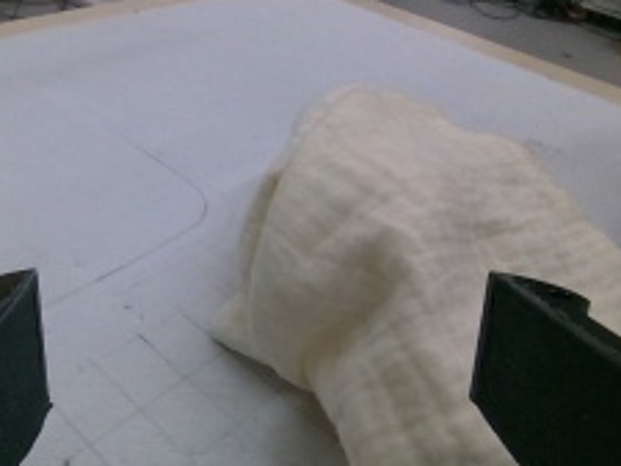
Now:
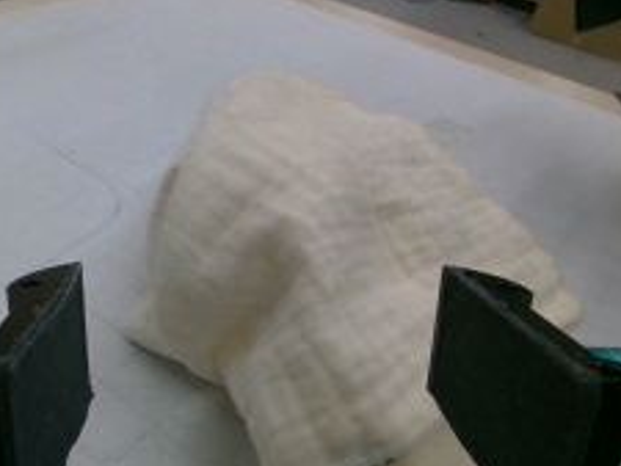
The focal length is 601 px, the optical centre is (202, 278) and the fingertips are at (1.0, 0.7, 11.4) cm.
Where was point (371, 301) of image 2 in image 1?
[469, 317]
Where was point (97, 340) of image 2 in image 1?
[183, 338]
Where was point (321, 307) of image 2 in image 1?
[422, 319]
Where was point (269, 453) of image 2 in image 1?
[359, 458]
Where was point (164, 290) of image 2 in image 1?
[261, 293]
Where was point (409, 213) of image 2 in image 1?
[508, 233]
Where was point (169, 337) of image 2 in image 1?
[260, 339]
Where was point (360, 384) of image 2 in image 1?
[459, 397]
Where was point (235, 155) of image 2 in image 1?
[338, 166]
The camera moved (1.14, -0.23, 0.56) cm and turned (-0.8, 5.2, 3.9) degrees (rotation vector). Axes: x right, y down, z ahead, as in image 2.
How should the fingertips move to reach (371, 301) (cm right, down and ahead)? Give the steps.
Same point in image 1: (469, 317)
Lens distortion: small
With the camera's turn undone = (469, 317) rotated by (0.8, -5.2, -3.9) degrees = (408, 292)
Disparity in x = 408 - 371 = 37 px
Pixels from centre = 408 - 202 = 206 px
Depth = (focal length * move right - pixels from centre * move ahead) / disparity = (601 * 1.14 - 206 * 0.56) / 37 = (685.14 - 115.36) / 37 = 569.78 / 37 = 15.4 cm
Right of the camera = (x - centre x) * depth / focal length = (371 - 202) * 15.4 / 601 = 4.3 cm
Down from the camera = (y - centre y) * depth / focal length = (301 - 278) * 15.4 / 601 = 0.6 cm
From the fingertips = (right, down, depth) - fingertips = (4.3, 0.6, 15.4) - (1.0, 0.7, 11.4) = (3.3, -0.1, 4.0) cm
Between the fingers? no
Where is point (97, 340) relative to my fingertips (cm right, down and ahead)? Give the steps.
Same point in image 1: (183, 338)
Lens distortion: small
With the camera's turn undone = (183, 338) rotated by (0.8, -5.2, -3.9) degrees = (132, 333)
Disparity in x = 132 - 97 = 35 px
Pixels from centre = 132 - 202 = -70 px
Depth = (focal length * move right - pixels from centre * move ahead) / disparity = (601 * 1.14 - (-70) * 0.56) / 35 = (685.14 - (-39.2)) / 35 = 724.34 / 35 = 20.7 cm
Right of the camera = (x - centre x) * depth / focal length = (97 - 202) * 20.7 / 601 = -3.6 cm
Down from the camera = (y - centre y) * depth / focal length = (340 - 278) * 20.7 / 601 = 2.1 cm
From the fingertips = (right, down, depth) - fingertips = (-3.6, 2.1, 20.7) - (1.0, 0.7, 11.4) = (-4.6, 1.4, 9.3) cm
Between the fingers? no
